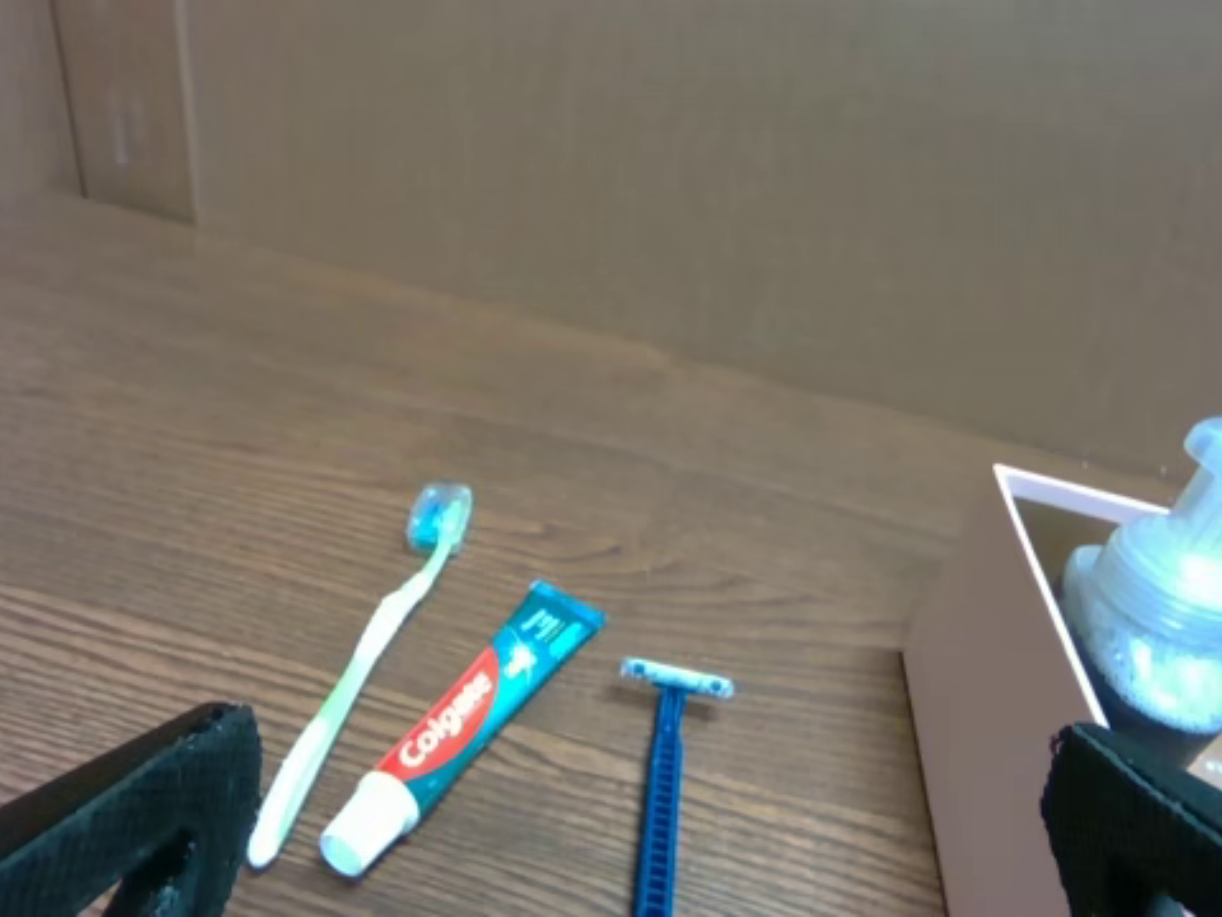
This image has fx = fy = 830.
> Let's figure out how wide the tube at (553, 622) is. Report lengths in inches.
0.9 inches
